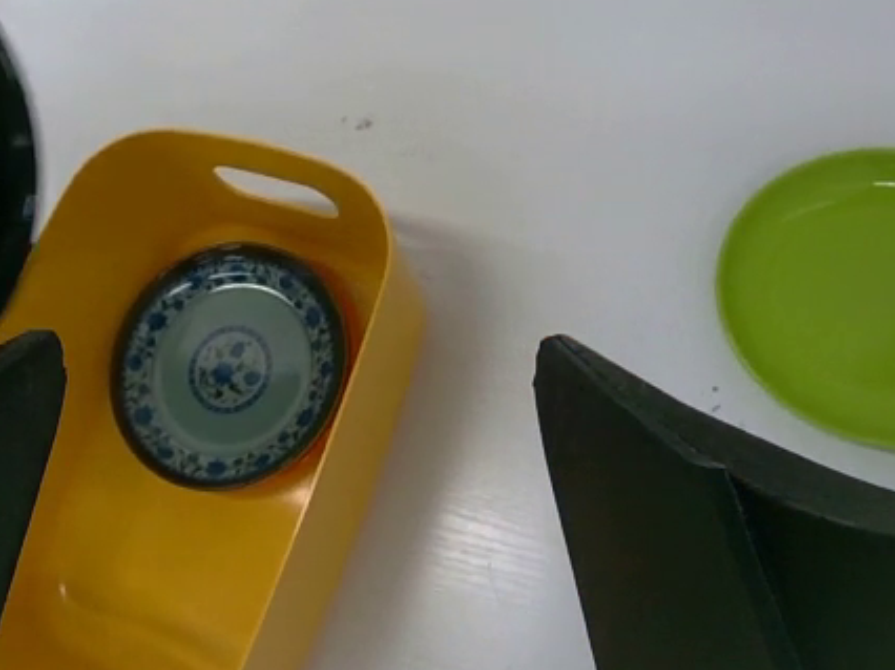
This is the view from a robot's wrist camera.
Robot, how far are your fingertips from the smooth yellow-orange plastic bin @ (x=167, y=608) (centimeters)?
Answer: 39.0 centimeters
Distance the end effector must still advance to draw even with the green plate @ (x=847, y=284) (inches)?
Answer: 6.7 inches
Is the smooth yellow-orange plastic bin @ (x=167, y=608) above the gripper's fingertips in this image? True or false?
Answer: False
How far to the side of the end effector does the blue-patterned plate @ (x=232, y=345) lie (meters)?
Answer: 0.054 meters left
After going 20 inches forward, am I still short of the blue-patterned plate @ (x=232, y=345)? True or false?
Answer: False
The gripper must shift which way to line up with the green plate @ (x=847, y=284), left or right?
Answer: Right
